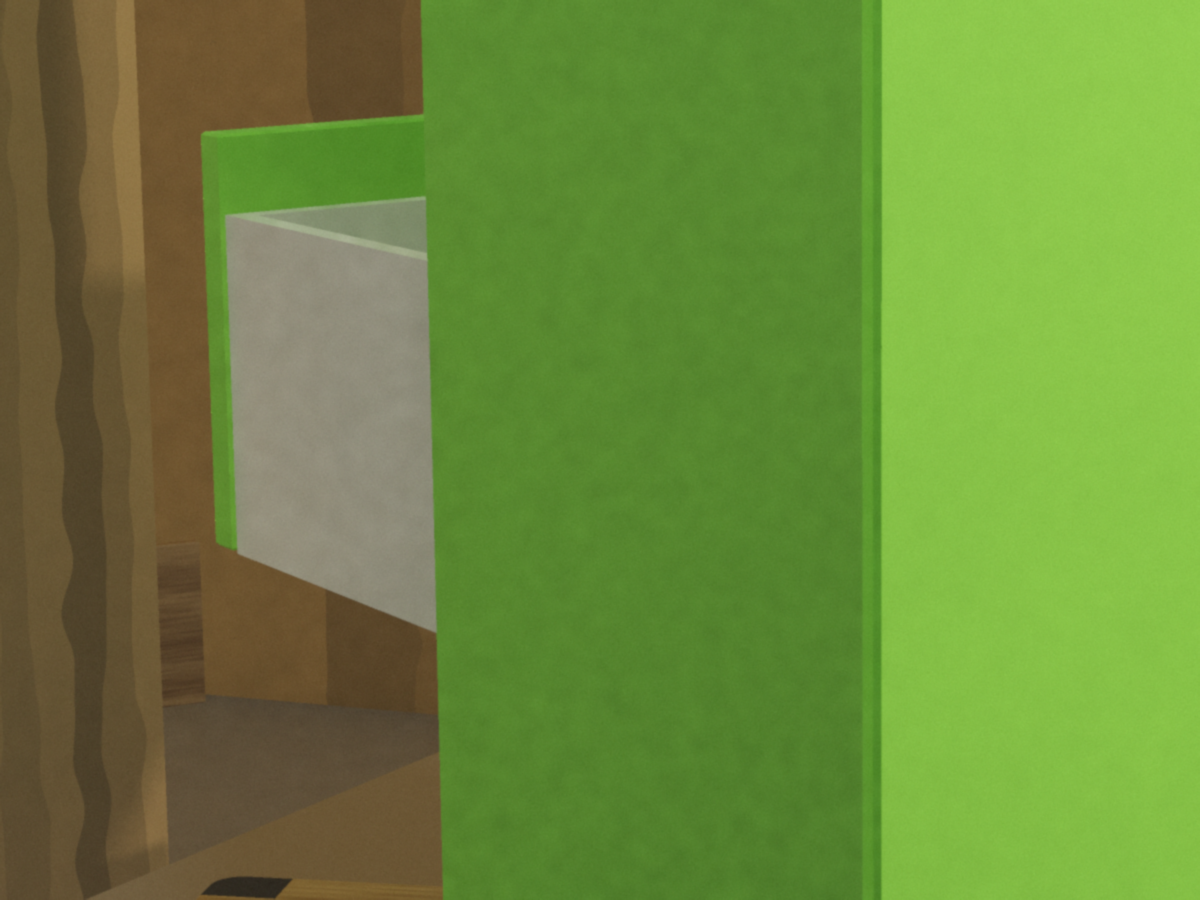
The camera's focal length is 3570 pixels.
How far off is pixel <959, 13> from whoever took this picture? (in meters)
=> Estimated at 0.87 meters.
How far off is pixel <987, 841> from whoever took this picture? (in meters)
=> Estimated at 0.91 meters.
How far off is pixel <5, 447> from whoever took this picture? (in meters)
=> Estimated at 1.55 meters.
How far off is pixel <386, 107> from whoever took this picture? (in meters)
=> Estimated at 4.38 meters.
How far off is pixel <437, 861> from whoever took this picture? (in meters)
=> Estimated at 1.39 meters.
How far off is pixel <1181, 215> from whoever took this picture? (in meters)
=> Estimated at 0.91 meters.
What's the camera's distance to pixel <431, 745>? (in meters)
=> Roughly 4.38 meters.
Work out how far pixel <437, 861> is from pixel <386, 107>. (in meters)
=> ~3.05 meters
